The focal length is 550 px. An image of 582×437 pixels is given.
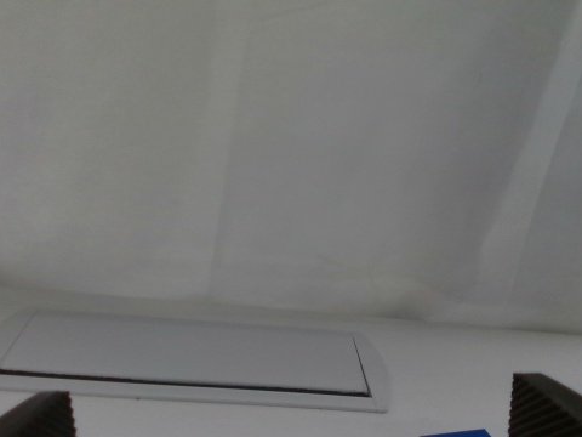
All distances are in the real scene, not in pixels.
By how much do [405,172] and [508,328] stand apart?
0.210 m

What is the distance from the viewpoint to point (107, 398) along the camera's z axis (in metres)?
0.407

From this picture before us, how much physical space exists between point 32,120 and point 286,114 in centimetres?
22.4

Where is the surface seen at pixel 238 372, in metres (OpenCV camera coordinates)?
(-0.043, 0.126, 0.454)

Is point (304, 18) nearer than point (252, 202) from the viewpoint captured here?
Yes

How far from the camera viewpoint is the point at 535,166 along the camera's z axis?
537 millimetres

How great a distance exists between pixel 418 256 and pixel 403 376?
0.452 ft

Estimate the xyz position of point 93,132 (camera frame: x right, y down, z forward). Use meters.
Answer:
(-0.176, -0.077, 0.501)

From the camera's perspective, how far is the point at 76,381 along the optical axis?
1.376 feet

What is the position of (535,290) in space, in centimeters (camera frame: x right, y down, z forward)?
(26.7, 7.9, 59.0)

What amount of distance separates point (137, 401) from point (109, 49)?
0.939 ft

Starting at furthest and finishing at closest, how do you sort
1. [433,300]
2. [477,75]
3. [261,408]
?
[433,300], [477,75], [261,408]

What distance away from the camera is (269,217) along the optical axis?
1.775 ft

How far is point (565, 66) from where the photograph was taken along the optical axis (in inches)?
19.46

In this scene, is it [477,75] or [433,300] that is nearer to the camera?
[477,75]

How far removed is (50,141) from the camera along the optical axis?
1.655 feet

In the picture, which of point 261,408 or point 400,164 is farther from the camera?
point 400,164

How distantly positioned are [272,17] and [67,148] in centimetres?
21.8

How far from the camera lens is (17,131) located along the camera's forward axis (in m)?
0.500

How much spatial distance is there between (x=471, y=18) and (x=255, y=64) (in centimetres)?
19.1

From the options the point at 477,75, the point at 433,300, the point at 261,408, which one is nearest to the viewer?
the point at 261,408

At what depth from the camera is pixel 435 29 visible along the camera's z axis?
47.4 centimetres

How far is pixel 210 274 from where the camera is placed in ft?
1.849
